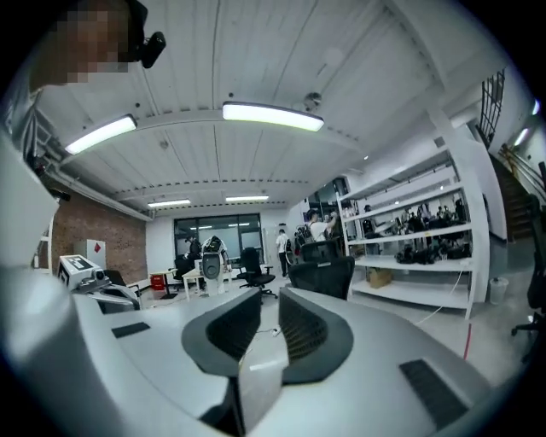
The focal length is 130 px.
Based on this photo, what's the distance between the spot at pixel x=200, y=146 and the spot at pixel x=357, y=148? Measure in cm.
Around 301.5 cm.
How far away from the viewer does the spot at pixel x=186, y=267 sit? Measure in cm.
The spot at pixel x=186, y=267 sits about 387.1 cm away.
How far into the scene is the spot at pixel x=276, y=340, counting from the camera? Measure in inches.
51.1 in from the camera.
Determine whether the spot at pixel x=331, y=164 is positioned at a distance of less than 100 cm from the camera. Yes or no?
No.
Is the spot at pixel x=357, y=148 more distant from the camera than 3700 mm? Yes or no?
No.
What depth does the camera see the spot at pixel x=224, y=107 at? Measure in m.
I'd estimate 1.015 m.
